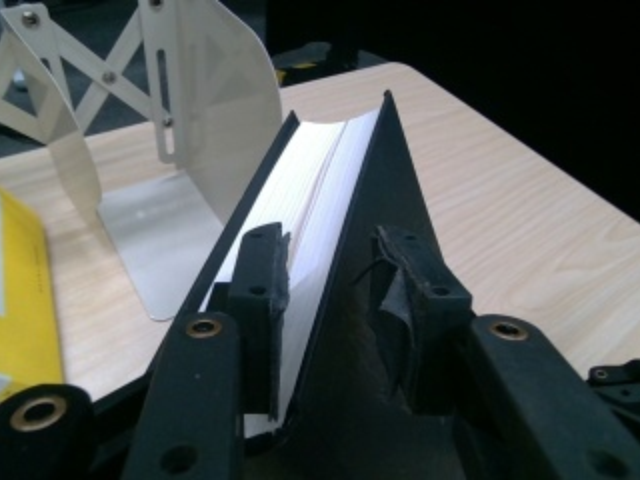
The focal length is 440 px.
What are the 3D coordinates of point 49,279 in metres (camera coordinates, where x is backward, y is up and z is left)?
(-0.285, -0.027, 0.186)

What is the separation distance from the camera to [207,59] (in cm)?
27.1

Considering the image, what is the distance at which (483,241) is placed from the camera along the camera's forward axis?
15.94 inches

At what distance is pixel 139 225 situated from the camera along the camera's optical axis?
13.33 inches

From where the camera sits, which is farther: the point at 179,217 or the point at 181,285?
the point at 179,217

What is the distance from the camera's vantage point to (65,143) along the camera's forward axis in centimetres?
24.0

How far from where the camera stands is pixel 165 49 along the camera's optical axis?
11.74 inches

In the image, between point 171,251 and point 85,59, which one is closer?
point 85,59

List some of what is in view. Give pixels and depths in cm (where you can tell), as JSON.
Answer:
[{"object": "pale metal bookend", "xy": [199, 131], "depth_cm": 32.5}, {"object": "white page block", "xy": [309, 201]}]

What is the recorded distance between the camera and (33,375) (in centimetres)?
22.6

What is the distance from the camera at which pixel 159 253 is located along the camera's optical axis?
12.81 inches

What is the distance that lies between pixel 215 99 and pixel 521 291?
11.34 inches

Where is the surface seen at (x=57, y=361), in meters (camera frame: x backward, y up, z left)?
(-0.250, -0.073, 0.159)

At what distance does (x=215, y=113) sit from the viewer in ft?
0.945

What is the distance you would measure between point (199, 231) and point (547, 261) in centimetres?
30.9

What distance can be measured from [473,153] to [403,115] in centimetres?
9.2

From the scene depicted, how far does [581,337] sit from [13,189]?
47.3 centimetres

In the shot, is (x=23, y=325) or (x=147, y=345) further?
(x=147, y=345)
